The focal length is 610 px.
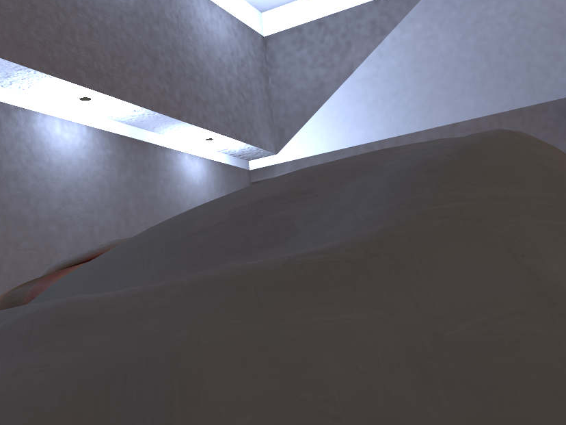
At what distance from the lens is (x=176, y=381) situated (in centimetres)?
23

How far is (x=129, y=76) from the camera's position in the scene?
2796mm

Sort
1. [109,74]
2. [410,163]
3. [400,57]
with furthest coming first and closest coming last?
[400,57]
[109,74]
[410,163]

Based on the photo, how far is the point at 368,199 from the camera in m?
0.34

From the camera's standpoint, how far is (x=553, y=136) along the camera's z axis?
10.6 feet

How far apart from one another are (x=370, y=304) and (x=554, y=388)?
0.08 metres

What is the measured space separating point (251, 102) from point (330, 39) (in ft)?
2.21

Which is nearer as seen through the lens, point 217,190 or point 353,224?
point 353,224

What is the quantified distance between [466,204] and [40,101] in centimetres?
260

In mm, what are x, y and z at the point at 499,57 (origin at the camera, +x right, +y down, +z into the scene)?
(1225, -879, 3389)

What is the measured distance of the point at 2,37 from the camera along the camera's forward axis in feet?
7.21

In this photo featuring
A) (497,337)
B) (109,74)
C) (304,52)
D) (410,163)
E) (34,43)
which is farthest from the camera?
(304,52)

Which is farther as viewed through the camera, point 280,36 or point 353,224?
point 280,36

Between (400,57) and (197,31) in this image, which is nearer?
(197,31)

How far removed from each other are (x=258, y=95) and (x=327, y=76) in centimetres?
46

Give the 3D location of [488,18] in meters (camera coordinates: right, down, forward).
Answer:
(1.18, -1.11, 3.43)

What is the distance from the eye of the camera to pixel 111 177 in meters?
2.90

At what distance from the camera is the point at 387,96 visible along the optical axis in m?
3.68

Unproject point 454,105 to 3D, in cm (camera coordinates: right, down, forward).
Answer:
(100, -62, 349)

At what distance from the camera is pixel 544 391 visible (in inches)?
8.9

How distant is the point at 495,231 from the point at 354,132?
3.53m

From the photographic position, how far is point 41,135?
101 inches

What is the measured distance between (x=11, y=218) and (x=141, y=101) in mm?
816
